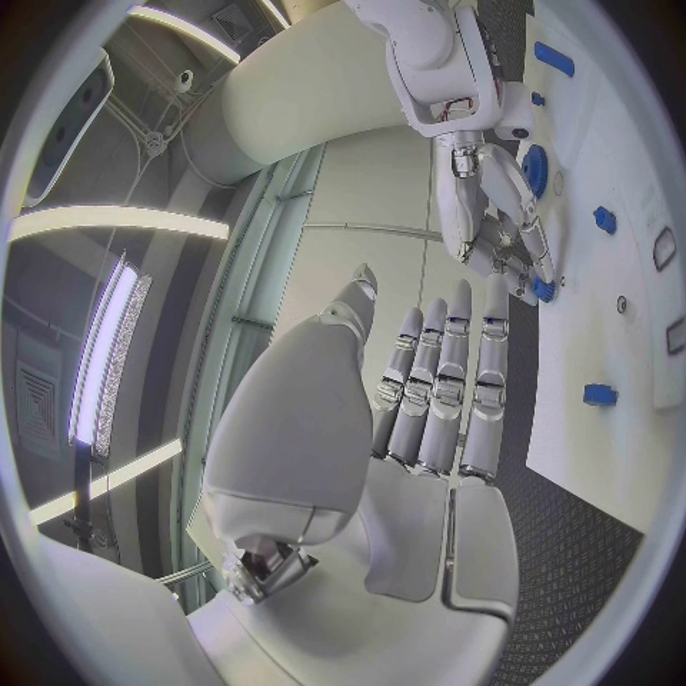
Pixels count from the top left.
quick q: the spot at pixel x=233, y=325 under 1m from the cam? no
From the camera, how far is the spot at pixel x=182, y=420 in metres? 1.42m
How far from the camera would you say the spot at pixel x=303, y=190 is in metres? 1.92m
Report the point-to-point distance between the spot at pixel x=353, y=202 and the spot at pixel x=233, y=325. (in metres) 1.60m
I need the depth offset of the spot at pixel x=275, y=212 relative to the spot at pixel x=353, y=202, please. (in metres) 0.86m
